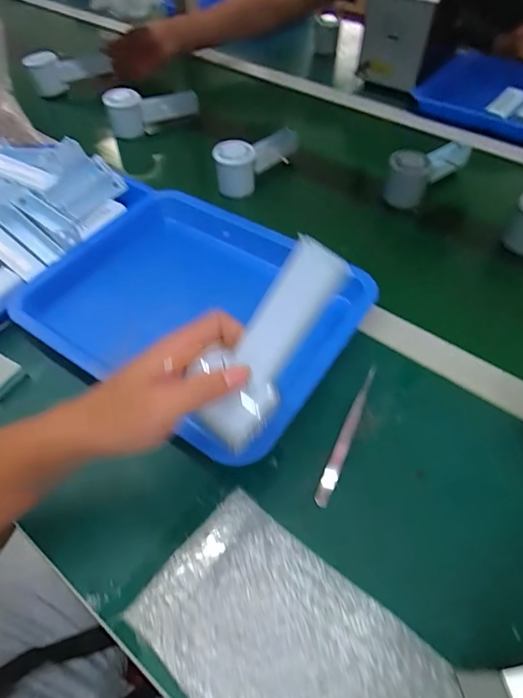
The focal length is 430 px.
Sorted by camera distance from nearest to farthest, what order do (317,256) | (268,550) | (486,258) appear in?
(317,256) < (268,550) < (486,258)

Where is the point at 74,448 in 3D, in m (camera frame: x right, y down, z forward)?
(-0.116, 0.062, 0.264)

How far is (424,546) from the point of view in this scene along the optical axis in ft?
1.179

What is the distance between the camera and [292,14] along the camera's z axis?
0.989 metres

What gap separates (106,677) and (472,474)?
0.423 metres

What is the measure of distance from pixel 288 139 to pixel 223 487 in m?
0.529

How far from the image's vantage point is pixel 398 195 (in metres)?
0.589

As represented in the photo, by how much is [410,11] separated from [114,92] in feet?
1.675

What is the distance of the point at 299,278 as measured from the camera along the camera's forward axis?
0.261 meters

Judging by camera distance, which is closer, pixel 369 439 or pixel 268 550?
pixel 268 550

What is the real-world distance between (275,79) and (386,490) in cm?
85.2

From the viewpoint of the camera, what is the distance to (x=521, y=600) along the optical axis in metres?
0.331

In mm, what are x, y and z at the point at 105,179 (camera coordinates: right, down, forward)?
(-210, -229, 575)

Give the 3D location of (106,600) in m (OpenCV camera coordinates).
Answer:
(-0.116, 0.188, 0.318)

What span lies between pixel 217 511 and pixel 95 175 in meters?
0.464

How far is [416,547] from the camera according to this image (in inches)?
14.15

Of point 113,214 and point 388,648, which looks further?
point 113,214

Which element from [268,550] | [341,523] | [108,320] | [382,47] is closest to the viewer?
[268,550]

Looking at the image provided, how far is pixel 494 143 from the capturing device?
2.418 ft

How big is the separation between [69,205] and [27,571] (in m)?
0.433

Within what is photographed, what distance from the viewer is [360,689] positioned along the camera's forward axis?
27.6 cm

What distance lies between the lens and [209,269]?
549 mm

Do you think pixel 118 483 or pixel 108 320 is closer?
pixel 118 483
